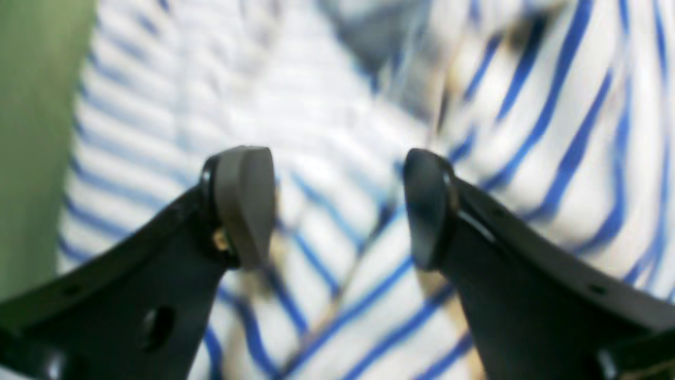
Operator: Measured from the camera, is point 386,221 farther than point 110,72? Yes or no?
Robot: No
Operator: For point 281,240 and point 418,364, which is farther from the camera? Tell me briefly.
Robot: Point 281,240 is the more distant one.
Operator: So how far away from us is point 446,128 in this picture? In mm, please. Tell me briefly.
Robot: Looks like 133 mm.
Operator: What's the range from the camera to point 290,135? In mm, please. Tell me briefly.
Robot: 141 mm from the camera.
